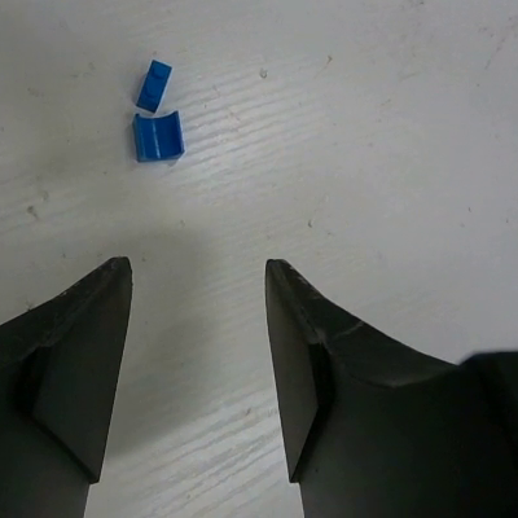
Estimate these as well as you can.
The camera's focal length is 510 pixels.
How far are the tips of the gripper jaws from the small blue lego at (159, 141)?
2.3 inches

